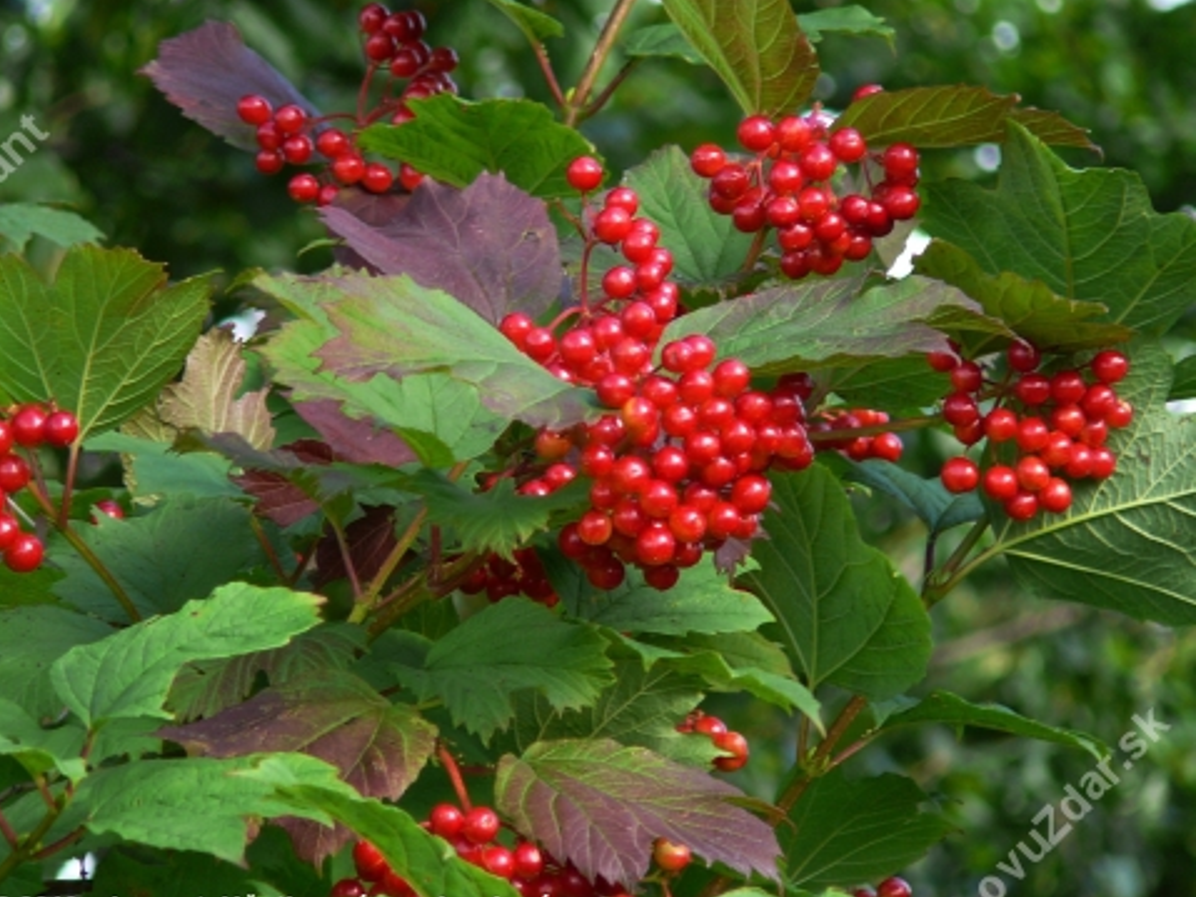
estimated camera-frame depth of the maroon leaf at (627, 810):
62.8 centimeters
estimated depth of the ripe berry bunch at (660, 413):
60.8 centimeters
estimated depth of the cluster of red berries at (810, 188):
68.1 centimeters
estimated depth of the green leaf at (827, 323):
61.9 centimeters
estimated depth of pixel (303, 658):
64.3 centimeters
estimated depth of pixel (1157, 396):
71.4 centimeters
